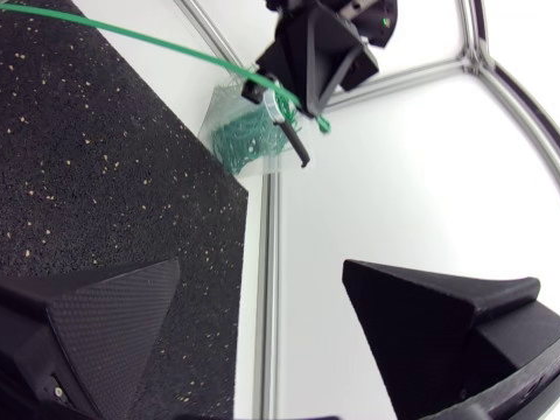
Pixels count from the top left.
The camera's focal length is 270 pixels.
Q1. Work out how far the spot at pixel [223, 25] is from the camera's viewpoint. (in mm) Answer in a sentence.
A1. The spot at pixel [223, 25] appears at a camera distance of 595 mm.

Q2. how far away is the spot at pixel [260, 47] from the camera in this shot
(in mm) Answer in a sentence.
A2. Looking through the camera, the spot at pixel [260, 47] is about 664 mm away.

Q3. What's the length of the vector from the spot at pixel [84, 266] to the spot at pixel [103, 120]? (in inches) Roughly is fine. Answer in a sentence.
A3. In the real scene, the spot at pixel [84, 266] and the spot at pixel [103, 120] are separated by 7 in, point to point.

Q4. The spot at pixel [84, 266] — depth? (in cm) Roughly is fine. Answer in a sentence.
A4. The range from the camera to the spot at pixel [84, 266] is 22 cm.

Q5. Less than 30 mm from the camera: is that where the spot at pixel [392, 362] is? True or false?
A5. False.

